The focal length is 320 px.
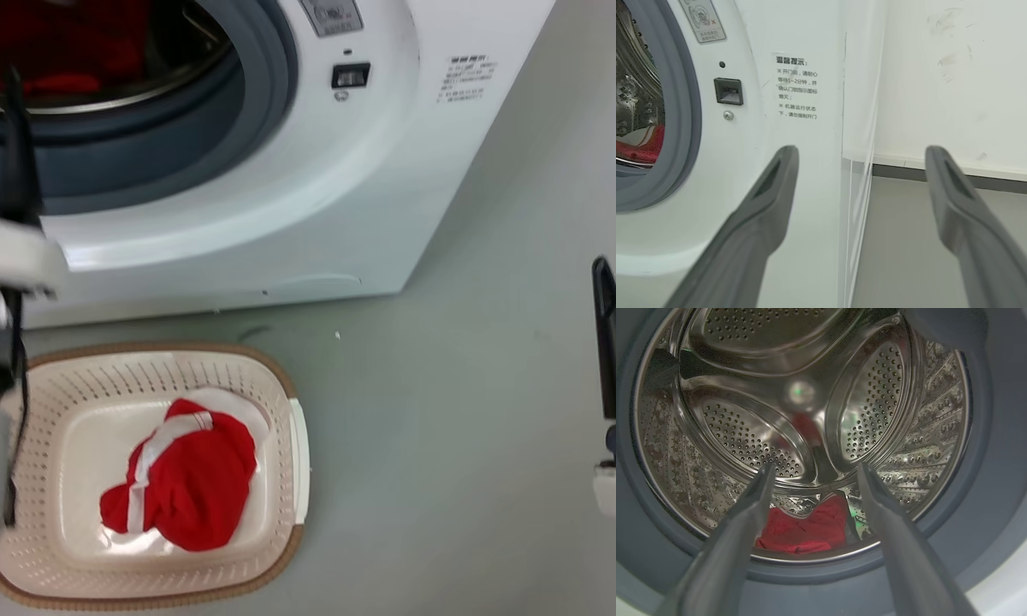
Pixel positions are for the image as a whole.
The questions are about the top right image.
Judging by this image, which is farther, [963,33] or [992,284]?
[963,33]

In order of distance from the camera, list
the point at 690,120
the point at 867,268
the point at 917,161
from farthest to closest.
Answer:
the point at 917,161 > the point at 867,268 > the point at 690,120

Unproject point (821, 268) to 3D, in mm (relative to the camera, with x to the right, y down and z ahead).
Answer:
(1, 118, 341)

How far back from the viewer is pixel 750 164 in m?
0.309

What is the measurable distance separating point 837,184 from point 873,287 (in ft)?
1.559

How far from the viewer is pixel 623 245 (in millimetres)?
434

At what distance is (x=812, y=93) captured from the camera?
23.9 centimetres

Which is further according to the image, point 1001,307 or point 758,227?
point 758,227

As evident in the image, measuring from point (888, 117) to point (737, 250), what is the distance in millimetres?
851

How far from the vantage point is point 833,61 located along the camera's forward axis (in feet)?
0.731

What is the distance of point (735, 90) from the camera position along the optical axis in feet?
0.904

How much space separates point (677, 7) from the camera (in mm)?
251

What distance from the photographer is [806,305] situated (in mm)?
382

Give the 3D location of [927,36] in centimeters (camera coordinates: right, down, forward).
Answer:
(25.9, -29.1, 76.0)

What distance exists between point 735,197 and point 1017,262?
0.985ft

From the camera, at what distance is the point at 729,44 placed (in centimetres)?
25.6

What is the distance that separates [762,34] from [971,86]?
28.11 inches
